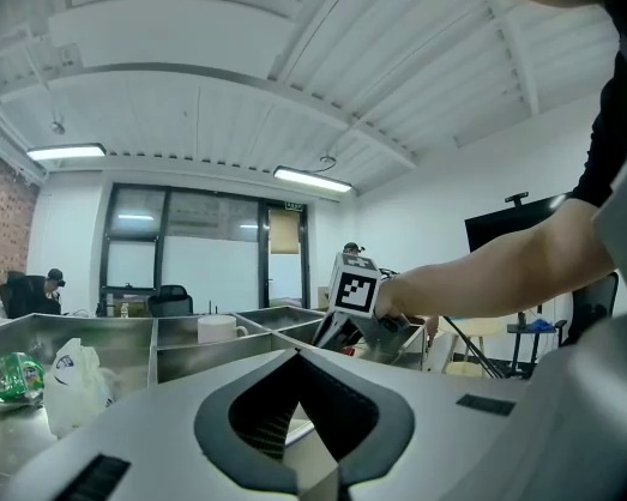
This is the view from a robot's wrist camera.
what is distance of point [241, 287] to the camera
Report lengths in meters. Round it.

~2.82 meters

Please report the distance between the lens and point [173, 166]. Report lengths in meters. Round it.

~2.11 meters

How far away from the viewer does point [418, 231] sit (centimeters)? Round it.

~261 centimeters

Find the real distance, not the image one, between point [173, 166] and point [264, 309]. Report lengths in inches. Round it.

~112 inches

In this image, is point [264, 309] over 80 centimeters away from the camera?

No

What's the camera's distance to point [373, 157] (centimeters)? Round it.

~266 centimeters

